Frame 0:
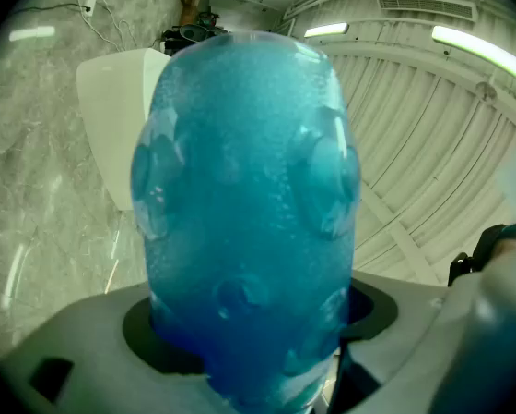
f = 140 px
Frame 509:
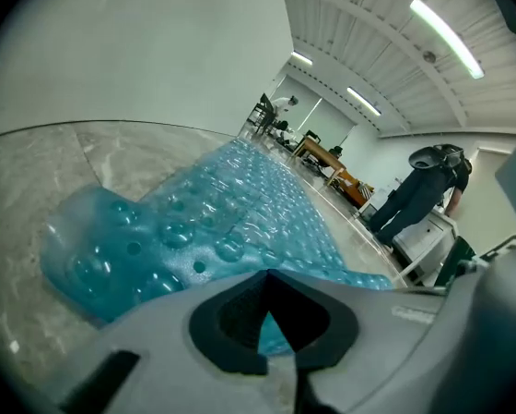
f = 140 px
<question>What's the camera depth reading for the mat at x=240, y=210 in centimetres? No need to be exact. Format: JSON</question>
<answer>{"value_cm": 23}</answer>
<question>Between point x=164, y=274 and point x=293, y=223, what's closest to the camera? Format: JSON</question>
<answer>{"value": "point x=164, y=274"}</answer>
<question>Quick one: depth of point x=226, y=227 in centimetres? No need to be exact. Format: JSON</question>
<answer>{"value_cm": 18}</answer>
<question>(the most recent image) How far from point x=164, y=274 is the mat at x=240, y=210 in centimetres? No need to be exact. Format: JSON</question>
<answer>{"value_cm": 15}</answer>
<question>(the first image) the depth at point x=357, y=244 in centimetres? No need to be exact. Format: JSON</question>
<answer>{"value_cm": 164}</answer>
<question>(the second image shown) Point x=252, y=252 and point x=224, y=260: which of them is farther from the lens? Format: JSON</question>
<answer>{"value": "point x=252, y=252"}</answer>
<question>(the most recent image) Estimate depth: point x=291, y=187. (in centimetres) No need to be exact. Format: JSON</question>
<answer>{"value_cm": 53}</answer>
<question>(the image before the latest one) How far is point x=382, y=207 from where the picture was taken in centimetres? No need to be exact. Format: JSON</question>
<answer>{"value_cm": 128}</answer>
